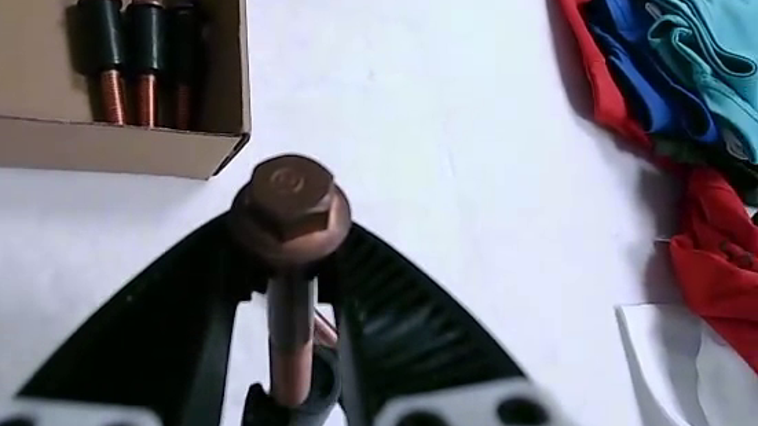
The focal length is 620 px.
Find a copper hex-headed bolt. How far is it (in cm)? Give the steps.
Location: (101, 3)
Opposite edges: (84, 55), (124, 52)
Span in the image = √((124 − 84)² + (55 − 52)²) = 40 px
Physical span ≈ 2.0 cm
Depth = focal length × physical span / span in the image = 620 × 2.0 / 40 = 31.0 cm
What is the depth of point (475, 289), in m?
0.358
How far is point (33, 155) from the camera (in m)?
0.268
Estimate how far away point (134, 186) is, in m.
0.298
